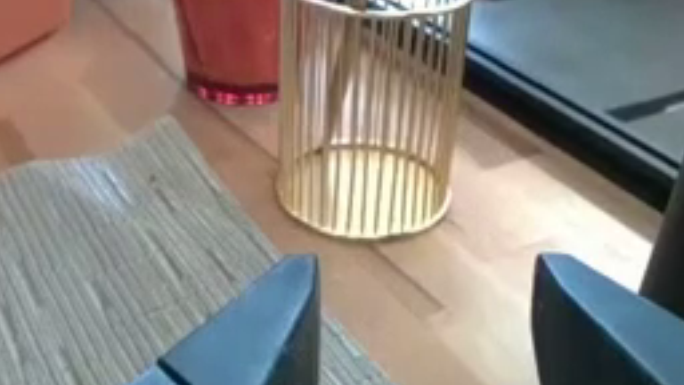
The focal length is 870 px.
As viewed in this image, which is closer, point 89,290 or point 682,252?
point 682,252

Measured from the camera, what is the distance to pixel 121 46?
1.681 ft

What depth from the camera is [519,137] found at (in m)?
0.437

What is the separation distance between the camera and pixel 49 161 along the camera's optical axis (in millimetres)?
393

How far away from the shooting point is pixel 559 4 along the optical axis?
2.488m

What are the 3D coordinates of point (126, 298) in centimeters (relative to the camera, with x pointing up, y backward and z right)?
(-3.7, -31.3, -7.6)

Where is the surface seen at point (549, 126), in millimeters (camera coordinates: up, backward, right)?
(35, -462, 111)

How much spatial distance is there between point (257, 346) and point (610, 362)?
3.4 cm

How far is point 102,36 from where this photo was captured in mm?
526

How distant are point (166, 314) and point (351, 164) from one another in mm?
93

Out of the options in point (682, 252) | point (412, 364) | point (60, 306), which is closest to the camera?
point (682, 252)

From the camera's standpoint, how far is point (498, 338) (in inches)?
11.00

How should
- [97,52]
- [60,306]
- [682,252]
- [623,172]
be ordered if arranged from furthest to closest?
[97,52]
[623,172]
[60,306]
[682,252]

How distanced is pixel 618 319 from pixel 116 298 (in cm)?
25.2

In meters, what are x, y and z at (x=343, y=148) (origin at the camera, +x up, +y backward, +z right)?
(0.018, -0.350, 0.001)

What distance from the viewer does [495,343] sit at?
0.278 meters

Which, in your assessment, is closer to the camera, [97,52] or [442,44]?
[442,44]

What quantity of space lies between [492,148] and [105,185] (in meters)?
0.180

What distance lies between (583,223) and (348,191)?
0.308 feet

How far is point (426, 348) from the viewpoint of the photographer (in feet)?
0.891

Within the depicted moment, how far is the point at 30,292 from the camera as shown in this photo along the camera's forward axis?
1.038 feet

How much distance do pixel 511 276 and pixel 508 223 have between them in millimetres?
36

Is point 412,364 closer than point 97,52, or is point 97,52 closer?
point 412,364
